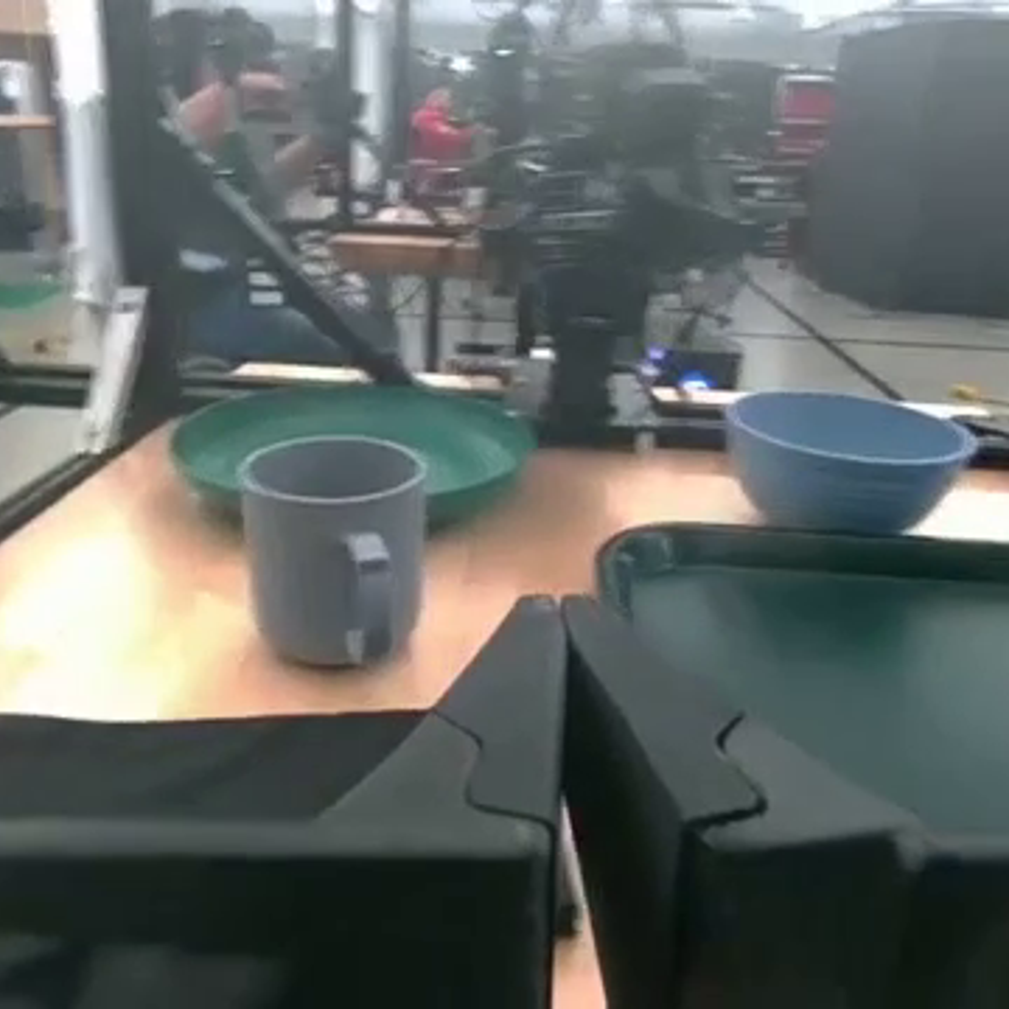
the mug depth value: 0.406 meters
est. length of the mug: 0.116 meters
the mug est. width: 0.079 meters
